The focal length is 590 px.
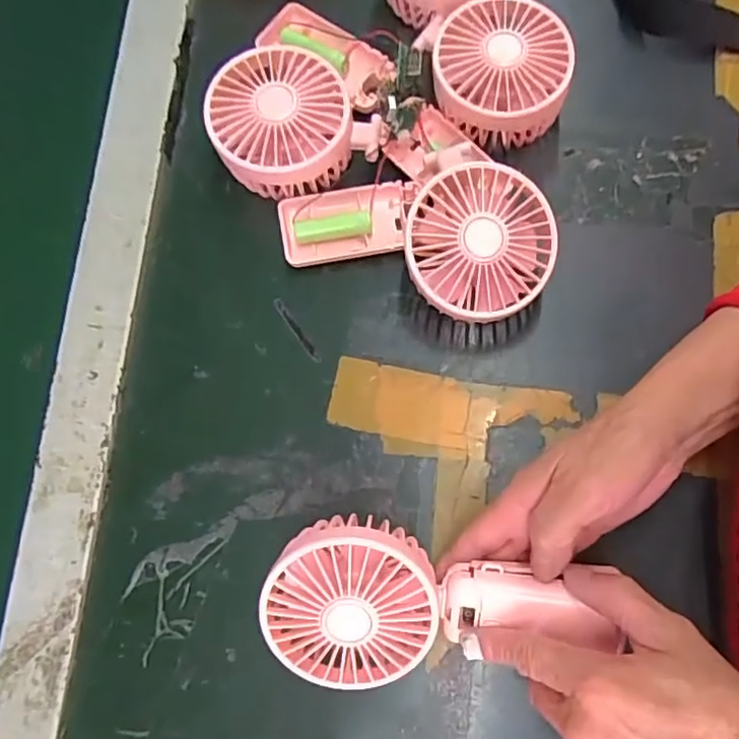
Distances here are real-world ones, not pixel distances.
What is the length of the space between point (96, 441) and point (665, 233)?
38.4 cm

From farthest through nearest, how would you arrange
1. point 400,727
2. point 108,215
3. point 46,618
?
1. point 108,215
2. point 46,618
3. point 400,727

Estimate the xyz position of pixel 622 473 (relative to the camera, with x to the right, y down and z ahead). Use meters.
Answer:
(0.114, 0.047, 0.249)

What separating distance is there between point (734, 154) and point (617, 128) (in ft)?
0.266

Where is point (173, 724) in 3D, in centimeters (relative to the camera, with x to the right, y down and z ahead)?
(-11.0, 20.1, 32.7)

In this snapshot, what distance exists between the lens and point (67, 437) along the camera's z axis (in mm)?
379

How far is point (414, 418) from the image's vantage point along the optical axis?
37.0cm

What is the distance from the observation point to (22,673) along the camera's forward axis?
0.337m

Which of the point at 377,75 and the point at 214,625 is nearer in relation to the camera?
the point at 214,625

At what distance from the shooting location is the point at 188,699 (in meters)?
0.329

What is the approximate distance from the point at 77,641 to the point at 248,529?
0.111 meters

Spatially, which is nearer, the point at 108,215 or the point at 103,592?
the point at 103,592

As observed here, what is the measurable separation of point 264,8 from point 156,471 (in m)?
0.335

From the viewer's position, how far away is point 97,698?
0.334 m

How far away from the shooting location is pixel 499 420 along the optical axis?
1.194 feet

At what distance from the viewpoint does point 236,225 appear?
423mm

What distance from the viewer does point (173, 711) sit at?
0.328m

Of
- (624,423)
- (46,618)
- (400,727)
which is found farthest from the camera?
(46,618)

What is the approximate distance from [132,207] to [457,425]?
9.82 inches

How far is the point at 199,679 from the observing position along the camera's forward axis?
33.2 centimetres

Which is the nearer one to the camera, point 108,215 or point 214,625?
point 214,625

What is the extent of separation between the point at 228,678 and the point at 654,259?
14.62 inches

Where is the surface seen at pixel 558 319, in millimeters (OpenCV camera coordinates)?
(123, -31, 377)
